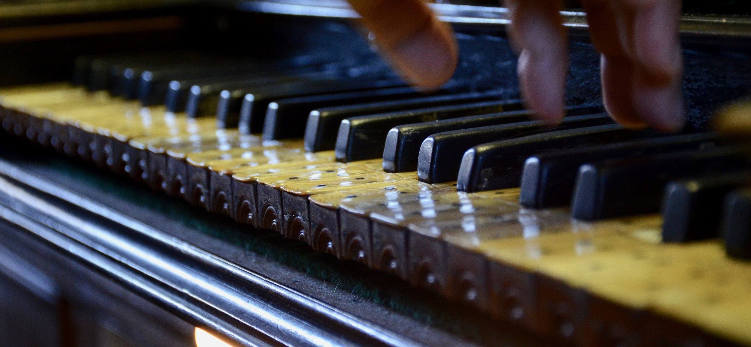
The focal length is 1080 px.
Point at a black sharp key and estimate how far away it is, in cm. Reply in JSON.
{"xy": [418, 133], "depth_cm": 30.9}
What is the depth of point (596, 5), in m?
0.251
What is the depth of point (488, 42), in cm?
37.4
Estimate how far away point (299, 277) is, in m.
0.297
